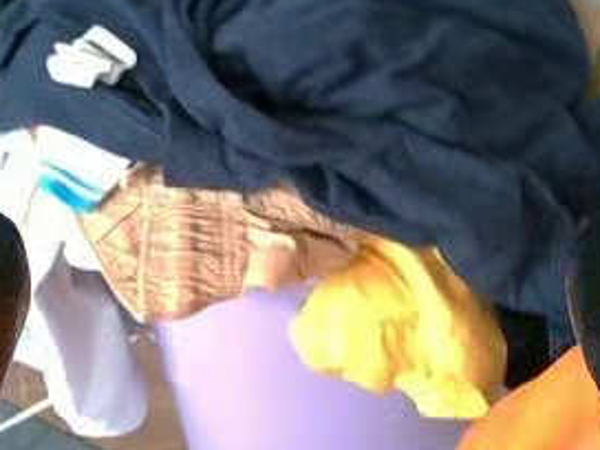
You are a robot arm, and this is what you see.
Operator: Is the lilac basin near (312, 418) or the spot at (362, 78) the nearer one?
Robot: spot at (362, 78)
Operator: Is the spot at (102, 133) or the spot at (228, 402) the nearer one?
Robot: spot at (102, 133)
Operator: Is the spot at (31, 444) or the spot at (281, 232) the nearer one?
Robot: spot at (281, 232)
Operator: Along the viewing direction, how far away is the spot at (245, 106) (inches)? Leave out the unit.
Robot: 14.5
